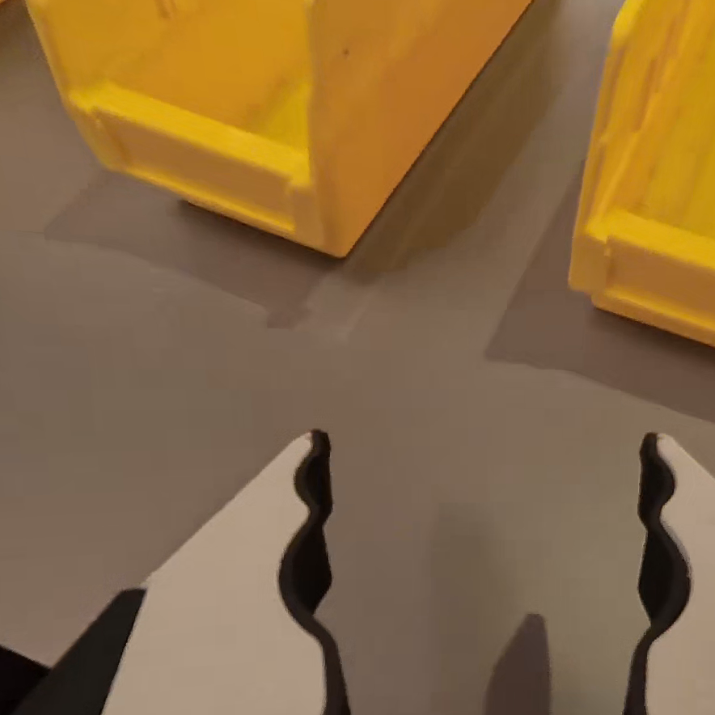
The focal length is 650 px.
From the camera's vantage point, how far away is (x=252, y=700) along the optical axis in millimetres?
71

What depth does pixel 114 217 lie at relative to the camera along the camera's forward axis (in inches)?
12.39

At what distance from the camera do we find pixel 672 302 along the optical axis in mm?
214

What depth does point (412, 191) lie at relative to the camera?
30.7 cm

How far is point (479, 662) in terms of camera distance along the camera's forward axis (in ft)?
0.585

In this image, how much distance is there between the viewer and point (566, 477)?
0.212m

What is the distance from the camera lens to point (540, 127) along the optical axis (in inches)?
12.77

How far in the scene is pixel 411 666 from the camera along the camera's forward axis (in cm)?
18.1

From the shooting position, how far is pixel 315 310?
0.272 m
